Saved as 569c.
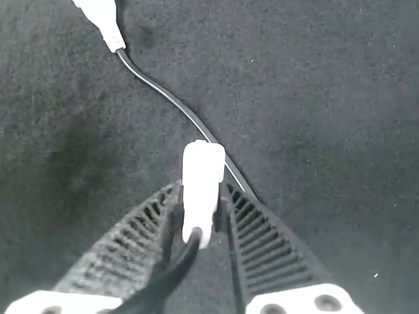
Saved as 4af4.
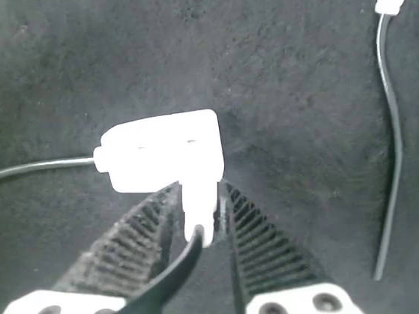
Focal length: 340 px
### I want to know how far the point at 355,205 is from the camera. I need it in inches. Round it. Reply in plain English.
The point at 355,205 sits about 6 inches away.

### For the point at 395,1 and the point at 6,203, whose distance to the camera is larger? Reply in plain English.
It's the point at 6,203.

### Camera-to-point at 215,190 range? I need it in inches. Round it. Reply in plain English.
Somewhere near 5 inches.

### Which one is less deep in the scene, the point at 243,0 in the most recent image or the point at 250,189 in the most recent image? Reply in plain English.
The point at 243,0 in the most recent image sits closer.

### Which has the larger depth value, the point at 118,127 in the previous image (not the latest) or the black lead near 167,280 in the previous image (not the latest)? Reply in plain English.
It would be the point at 118,127 in the previous image (not the latest).

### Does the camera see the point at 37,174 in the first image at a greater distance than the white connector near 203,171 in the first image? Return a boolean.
True

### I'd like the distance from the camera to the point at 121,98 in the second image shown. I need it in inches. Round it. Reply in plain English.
Maybe 6 inches.

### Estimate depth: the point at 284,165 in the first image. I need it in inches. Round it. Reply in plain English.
I'd say 7 inches.

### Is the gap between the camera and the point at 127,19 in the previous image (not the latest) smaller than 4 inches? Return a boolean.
False

